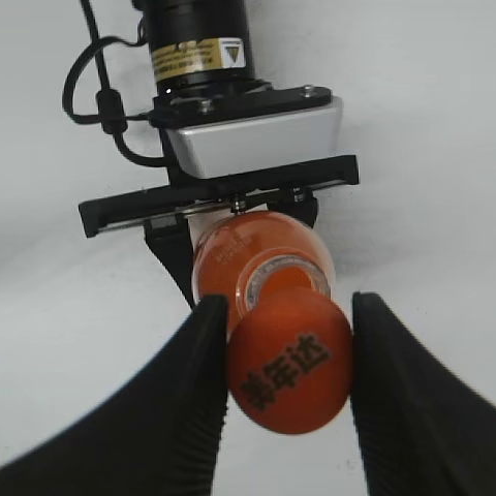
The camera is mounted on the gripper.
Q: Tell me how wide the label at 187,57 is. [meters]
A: 0.015 m
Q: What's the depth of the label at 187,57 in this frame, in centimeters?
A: 26.3 cm
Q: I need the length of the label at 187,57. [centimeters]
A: 5.0 cm
